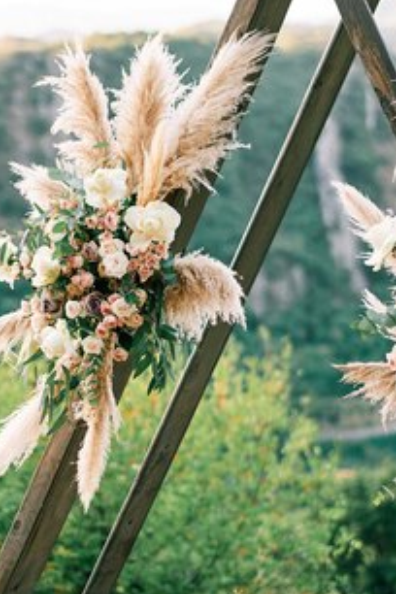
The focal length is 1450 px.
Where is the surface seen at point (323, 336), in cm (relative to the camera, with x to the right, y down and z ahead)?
(224, 71, 2600)

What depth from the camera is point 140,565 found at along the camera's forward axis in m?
8.72

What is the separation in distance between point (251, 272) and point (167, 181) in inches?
23.1

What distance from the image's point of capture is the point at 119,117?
14.3ft

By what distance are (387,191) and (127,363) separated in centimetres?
2419

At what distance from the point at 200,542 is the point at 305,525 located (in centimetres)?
131

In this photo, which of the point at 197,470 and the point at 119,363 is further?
the point at 197,470

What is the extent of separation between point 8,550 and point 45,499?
0.22m

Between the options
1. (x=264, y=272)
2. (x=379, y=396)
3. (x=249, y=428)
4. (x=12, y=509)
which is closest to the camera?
(x=379, y=396)

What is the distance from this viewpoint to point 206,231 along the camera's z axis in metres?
26.1

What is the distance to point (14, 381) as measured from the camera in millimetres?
9502

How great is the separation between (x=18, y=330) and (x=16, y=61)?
2689 cm

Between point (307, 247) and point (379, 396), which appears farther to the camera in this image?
point (307, 247)

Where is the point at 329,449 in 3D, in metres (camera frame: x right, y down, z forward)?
(2.07, 2.41, 23.05)

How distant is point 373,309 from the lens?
406 cm

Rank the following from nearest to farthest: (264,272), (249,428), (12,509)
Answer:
(12,509)
(249,428)
(264,272)

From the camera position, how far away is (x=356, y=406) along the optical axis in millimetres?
24672

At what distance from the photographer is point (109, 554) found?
5.20 m

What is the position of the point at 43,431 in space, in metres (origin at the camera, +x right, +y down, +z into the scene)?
(-0.49, 0.43, 4.60)

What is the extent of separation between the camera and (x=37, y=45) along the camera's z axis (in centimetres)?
3087

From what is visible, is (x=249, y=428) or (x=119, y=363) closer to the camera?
(x=119, y=363)

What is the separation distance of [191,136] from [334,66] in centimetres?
63

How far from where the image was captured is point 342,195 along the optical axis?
4205 mm
